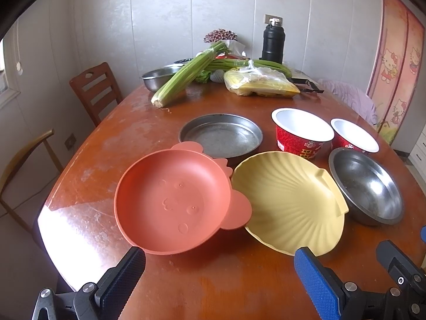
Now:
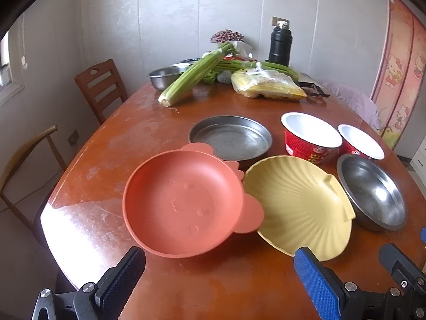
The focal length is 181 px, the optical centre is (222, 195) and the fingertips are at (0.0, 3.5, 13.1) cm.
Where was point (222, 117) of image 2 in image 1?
[214, 115]
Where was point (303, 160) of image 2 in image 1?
[294, 155]
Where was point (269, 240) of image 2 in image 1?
[258, 236]
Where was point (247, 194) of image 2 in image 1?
[235, 191]
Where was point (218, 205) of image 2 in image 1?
[207, 202]
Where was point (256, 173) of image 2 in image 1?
[246, 170]
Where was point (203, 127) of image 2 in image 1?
[194, 126]
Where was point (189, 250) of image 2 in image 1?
[178, 247]
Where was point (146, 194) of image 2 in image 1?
[137, 193]
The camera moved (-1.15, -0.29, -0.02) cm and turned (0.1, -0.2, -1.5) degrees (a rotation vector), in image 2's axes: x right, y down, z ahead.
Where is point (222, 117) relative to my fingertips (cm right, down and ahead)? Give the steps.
In image 1: (214, 115)
Lens distortion: small
Corrected for the turn = (214, 115) rotated by (-0.1, 0.2, 1.5) degrees = (217, 115)
Parallax in x = 217 − 222 = -5 px, too small to triangulate
Depth by eye ≈ 32.4 cm
Right of the camera ≈ 0.2 cm
Down from the camera ≈ -15.0 cm
Offset = (right, down, depth) − fingertips = (0.2, -15.0, 32.4) − (0.0, 3.5, 13.1) = (0.2, -18.5, 19.3) cm
Between the fingers? no
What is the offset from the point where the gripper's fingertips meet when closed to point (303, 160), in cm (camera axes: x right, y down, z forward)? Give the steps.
In image 1: (294, 155)
Lens distortion: small
Corrected for the turn = (294, 155) rotated by (-0.1, 0.2, 1.5) degrees = (296, 157)
Parallax in x = 296 − 303 = -7 px, too small to triangulate
Depth by eye ≈ 23.9 cm
Right of the camera ≈ 11.7 cm
Down from the camera ≈ -5.1 cm
Offset = (right, down, depth) − fingertips = (11.7, -5.1, 23.9) − (0.0, 3.5, 13.1) = (11.7, -8.6, 10.8) cm
Between the fingers? no
